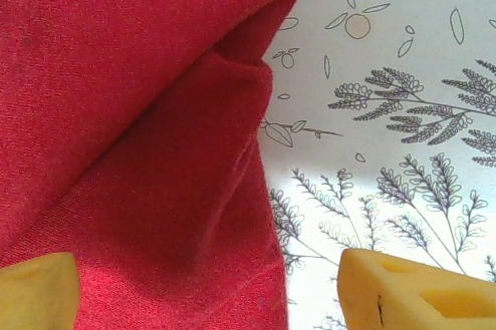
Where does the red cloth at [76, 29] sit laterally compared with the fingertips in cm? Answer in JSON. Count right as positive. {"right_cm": -4.5}
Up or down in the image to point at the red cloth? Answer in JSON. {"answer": "up"}
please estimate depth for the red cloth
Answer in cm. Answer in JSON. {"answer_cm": 13.8}
